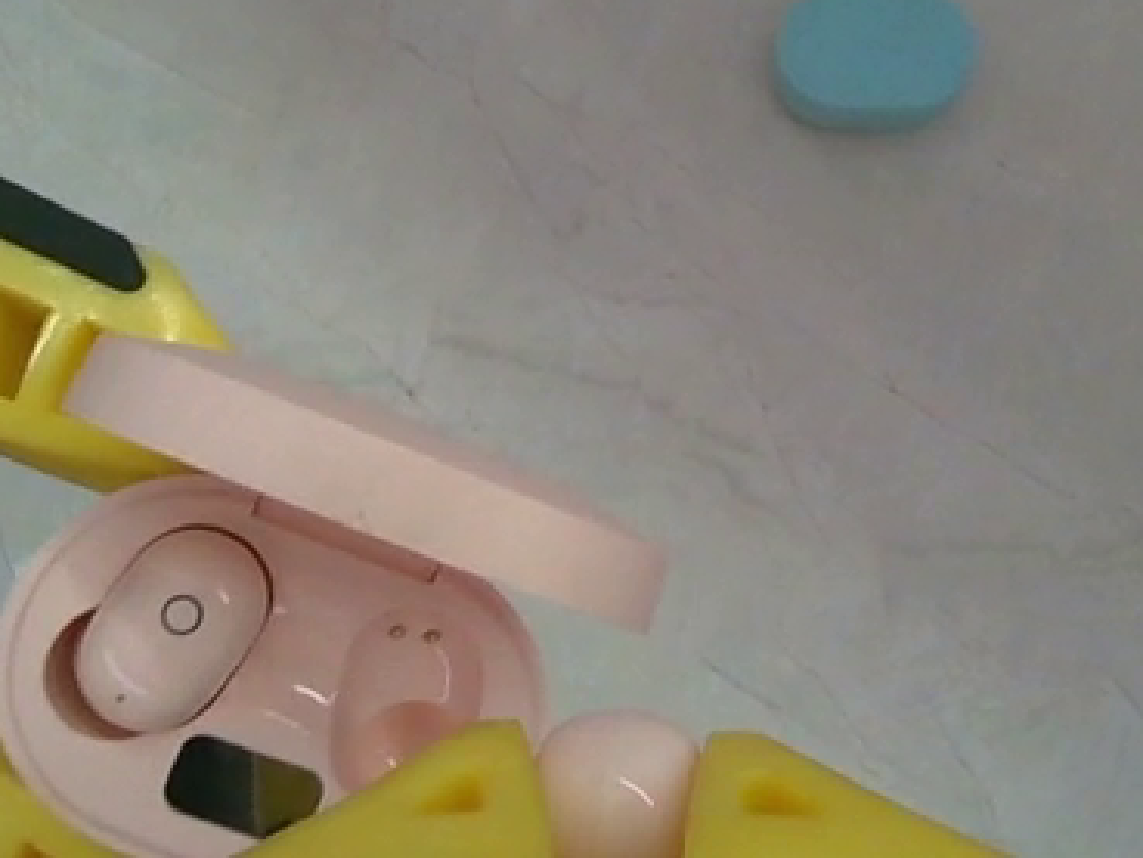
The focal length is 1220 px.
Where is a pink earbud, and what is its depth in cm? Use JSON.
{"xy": [175, 624], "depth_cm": 12.0}
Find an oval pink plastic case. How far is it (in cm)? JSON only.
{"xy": [382, 528], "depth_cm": 9.8}
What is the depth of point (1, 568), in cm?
37.1
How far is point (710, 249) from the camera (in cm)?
38.1
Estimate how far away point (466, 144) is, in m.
0.39
